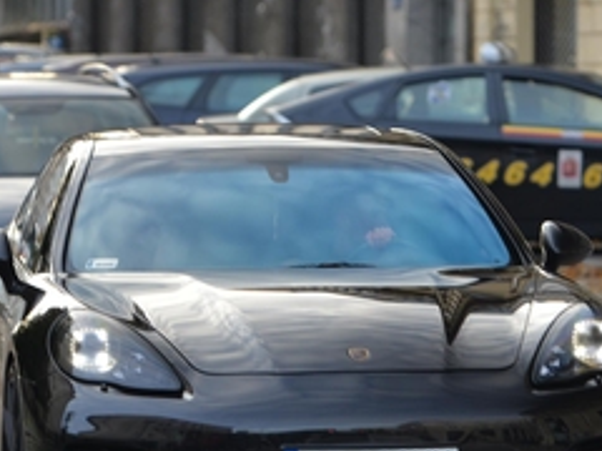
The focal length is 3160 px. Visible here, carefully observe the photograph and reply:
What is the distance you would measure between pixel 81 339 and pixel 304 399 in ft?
2.46

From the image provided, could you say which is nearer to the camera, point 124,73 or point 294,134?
point 294,134

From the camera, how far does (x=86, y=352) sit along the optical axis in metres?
8.88

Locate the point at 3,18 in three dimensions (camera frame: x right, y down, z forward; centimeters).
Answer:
(-683, -475, 7310)

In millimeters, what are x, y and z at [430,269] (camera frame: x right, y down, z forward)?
(396, 135, 9699)

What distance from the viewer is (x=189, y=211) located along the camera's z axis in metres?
9.95

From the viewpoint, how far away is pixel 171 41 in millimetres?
59720

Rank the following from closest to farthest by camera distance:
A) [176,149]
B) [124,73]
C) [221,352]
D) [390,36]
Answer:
[221,352]
[176,149]
[124,73]
[390,36]

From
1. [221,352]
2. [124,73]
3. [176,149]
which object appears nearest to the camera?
[221,352]

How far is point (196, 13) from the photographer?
194 feet

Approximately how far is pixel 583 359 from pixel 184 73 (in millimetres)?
20944

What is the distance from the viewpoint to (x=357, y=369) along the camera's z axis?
865 centimetres

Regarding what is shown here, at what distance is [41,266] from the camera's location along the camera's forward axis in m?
9.93

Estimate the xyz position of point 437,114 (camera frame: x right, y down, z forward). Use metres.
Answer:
(1.10, -0.90, 25.46)

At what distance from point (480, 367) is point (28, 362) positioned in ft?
4.40

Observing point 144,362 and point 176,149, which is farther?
point 176,149

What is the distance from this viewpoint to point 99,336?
8.92 m

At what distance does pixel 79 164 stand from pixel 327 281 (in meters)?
1.27

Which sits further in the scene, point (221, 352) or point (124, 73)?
point (124, 73)

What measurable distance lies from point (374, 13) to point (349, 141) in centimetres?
4013

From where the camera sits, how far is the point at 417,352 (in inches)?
344

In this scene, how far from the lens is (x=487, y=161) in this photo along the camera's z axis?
24996mm

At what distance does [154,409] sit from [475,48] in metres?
35.0
